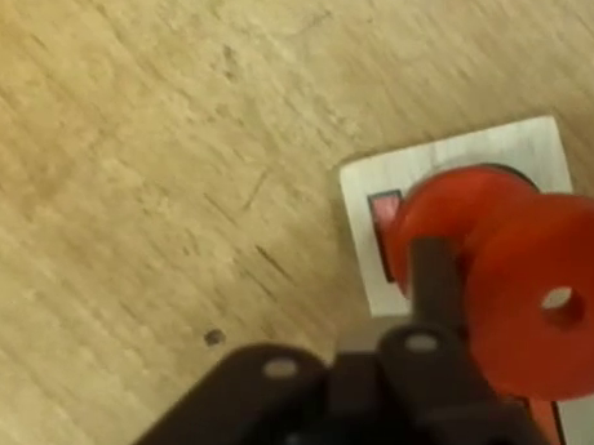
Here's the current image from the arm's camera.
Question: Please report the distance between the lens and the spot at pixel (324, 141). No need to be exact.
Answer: 24 cm

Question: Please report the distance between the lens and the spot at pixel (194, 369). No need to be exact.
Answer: 24 cm

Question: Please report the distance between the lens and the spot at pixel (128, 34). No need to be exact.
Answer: 24 cm

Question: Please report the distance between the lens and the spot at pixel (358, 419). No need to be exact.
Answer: 12 cm

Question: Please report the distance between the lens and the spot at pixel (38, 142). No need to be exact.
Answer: 24 cm

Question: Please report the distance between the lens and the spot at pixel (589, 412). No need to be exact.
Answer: 23 cm

